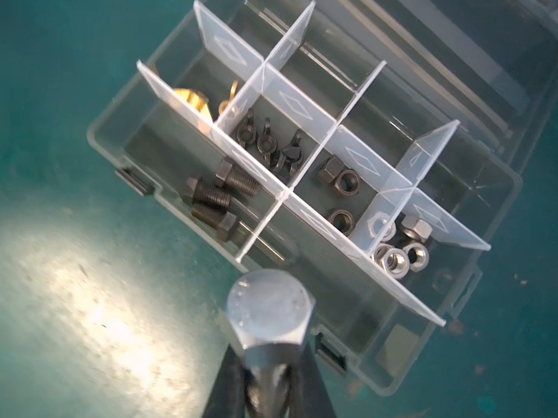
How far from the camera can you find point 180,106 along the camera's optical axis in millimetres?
214

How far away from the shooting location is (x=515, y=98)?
301 mm

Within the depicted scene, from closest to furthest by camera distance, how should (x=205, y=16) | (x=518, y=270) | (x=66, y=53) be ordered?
(x=205, y=16), (x=66, y=53), (x=518, y=270)

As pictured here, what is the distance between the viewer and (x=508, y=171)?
24.3cm

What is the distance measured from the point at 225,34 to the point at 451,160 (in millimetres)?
230

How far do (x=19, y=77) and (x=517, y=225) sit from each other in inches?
19.74

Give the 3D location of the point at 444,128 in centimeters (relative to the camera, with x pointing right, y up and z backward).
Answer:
(13.7, 6.4, -24.4)

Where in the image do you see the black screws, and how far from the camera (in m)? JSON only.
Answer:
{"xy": [210, 197], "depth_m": 0.232}

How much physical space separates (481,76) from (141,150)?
348 mm

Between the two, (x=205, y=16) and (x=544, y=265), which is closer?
(x=205, y=16)

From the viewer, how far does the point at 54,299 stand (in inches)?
8.73

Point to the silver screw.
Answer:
(268,318)

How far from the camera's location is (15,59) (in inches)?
9.14

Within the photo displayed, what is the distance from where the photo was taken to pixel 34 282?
0.221m

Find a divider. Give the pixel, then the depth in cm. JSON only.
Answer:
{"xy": [260, 226], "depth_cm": 21.2}

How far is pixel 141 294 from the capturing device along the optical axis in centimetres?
23.3

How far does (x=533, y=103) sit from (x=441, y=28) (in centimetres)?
11.8

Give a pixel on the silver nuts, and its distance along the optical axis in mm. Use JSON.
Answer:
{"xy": [398, 256], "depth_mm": 256}

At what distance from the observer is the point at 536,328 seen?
11.28 inches

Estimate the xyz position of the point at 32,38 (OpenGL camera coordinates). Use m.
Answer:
(-0.240, 0.154, -0.236)

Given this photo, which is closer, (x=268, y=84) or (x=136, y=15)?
(x=268, y=84)
